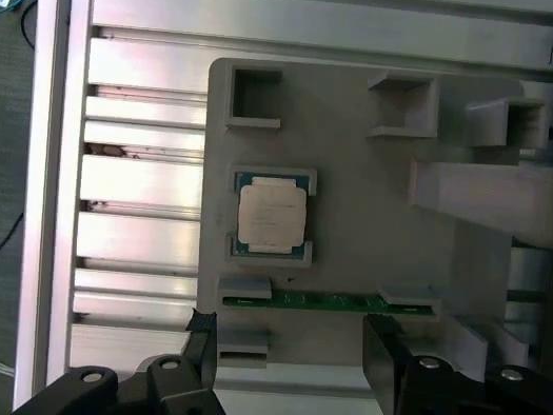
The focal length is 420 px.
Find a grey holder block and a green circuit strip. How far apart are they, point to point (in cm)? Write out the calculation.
Grey holder block: at (408, 98), depth ≈ 27.7 cm
Green circuit strip: at (285, 299), depth ≈ 27.5 cm
Offset in the image plane ≈ 15.6 cm
Depth offset = 27.7 - 27.5 = 0.2 cm
Distance = sqrt(offset in the image plane^2 + depth offset^2) = sqrt(15.6^2 + 0.2^2) = 15.6 cm
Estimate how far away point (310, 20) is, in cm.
28.6
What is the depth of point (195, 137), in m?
0.29
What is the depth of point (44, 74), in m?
0.28
